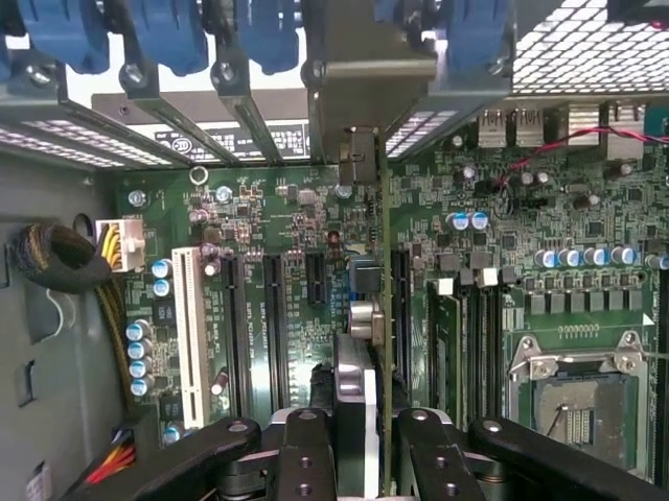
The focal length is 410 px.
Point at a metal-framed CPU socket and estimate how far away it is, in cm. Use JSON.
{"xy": [569, 401], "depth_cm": 21.4}
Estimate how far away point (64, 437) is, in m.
0.16
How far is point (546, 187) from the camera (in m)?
0.21
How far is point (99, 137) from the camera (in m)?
0.13
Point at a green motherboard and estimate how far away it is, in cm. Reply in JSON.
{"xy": [281, 209], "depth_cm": 20.2}
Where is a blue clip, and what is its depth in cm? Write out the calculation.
Location: (167, 36)
Edge pixels: (139, 42), (202, 26)
Apparent span = √((202 − 139)² + (42 − 26)²) = 65 px
True span ≈ 1.2 cm
Depth = focal length × true span ÷ apparent span = 410 × 1.2 ÷ 65 = 7.6 cm
